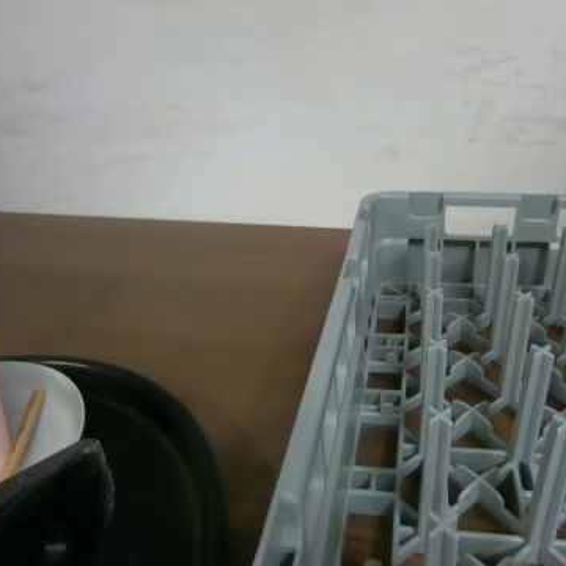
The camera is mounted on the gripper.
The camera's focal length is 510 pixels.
Does a rightward nudge carry the plate at (21, 376) away from the centre or toward the centre of the image?
=> toward the centre
Which way, left or right, should you tell someone standing behind the camera and facing the same way to turn so the plate at (21, 376) is straight ahead?
=> left
